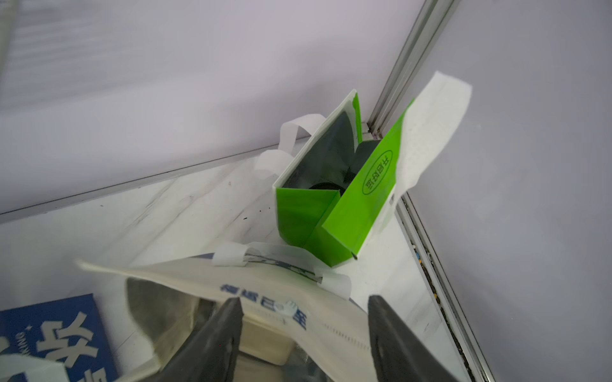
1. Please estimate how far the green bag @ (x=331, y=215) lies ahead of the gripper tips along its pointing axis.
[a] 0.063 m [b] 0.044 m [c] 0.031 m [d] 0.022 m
a
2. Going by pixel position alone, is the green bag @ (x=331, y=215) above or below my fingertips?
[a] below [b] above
b
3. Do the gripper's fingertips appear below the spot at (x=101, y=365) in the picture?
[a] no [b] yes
a
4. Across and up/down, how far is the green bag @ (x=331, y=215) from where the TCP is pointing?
Right: 0.019 m / up: 0.005 m.
